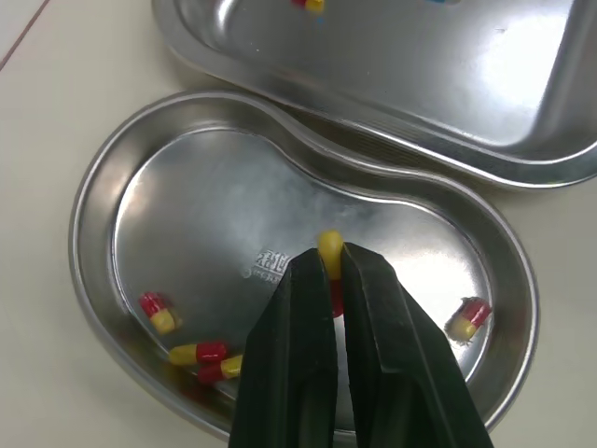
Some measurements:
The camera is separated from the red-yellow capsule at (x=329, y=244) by 96 millimeters.
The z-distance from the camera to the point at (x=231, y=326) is 146 millimeters.
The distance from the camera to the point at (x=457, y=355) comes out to 137 millimeters.
